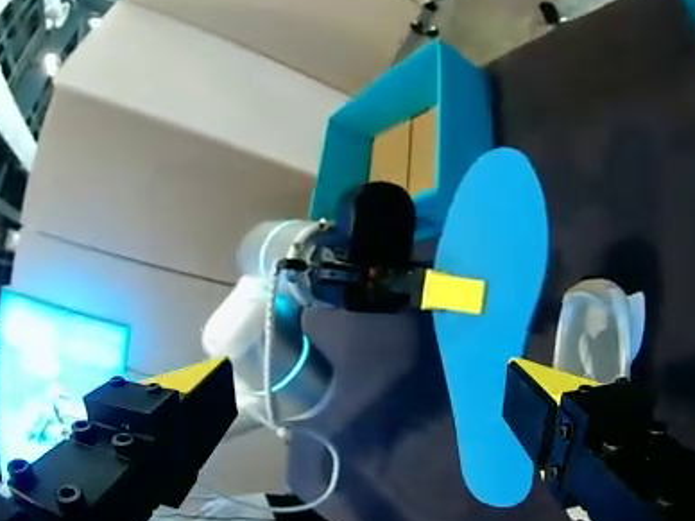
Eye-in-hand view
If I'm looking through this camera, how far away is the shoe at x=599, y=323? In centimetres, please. 35.9
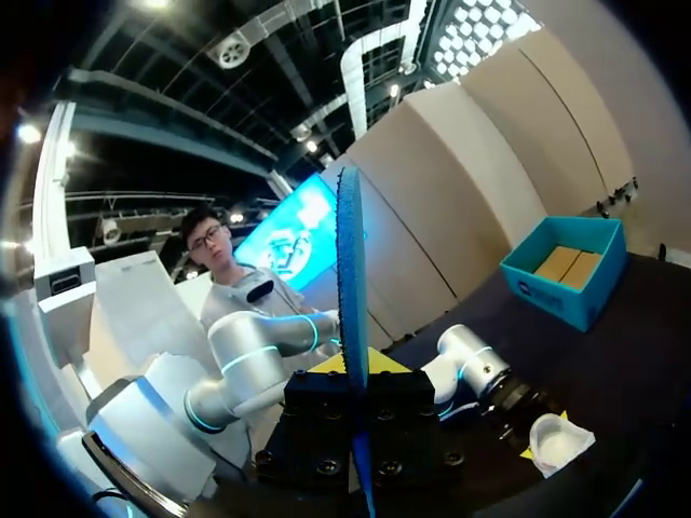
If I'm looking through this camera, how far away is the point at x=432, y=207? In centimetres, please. 172.8
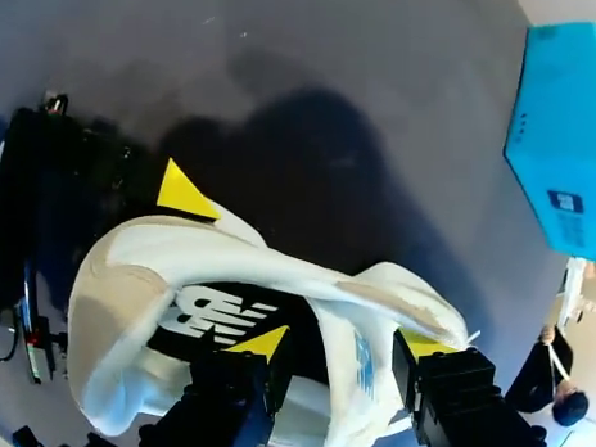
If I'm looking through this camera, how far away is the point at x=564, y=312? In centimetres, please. 98.3
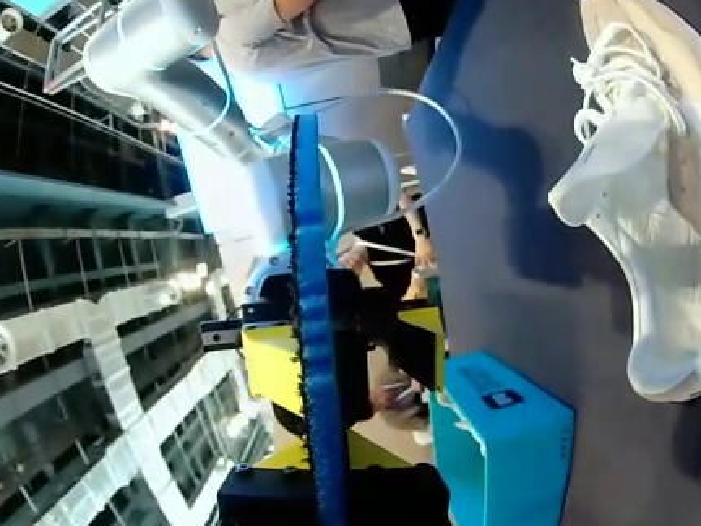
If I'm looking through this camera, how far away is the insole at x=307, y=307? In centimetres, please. 7.4
